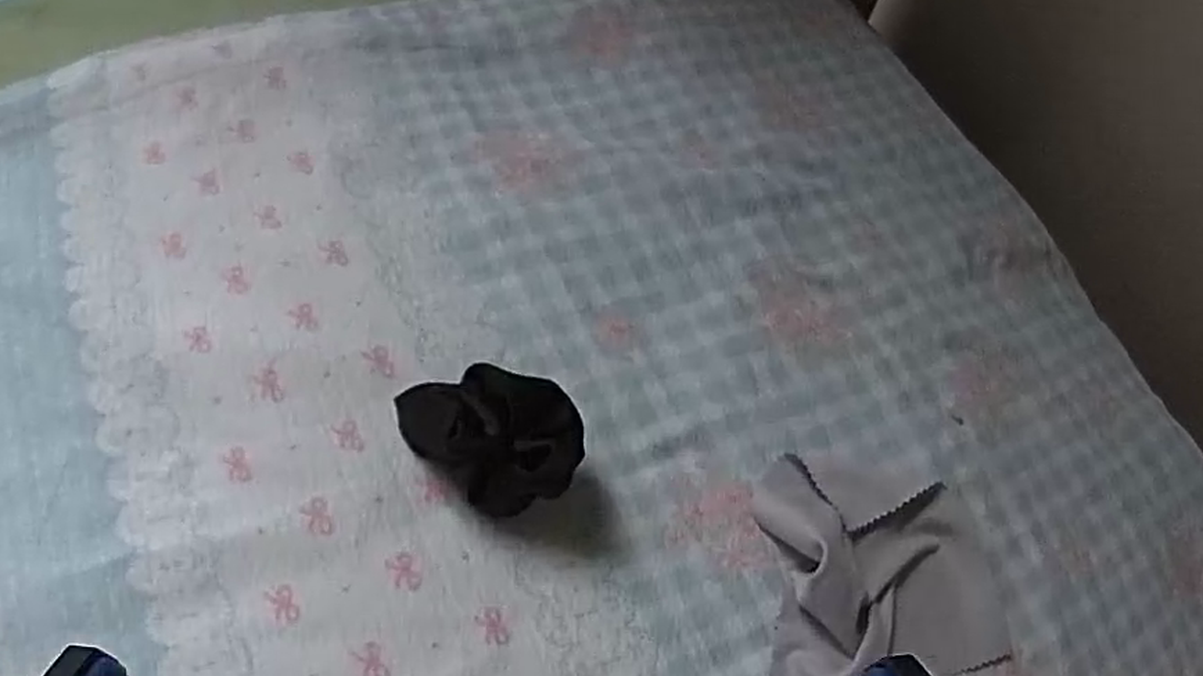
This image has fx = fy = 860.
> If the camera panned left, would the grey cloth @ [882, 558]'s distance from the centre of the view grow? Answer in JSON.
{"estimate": "yes"}
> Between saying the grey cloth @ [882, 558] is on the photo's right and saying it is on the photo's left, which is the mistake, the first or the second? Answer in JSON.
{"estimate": "the second"}
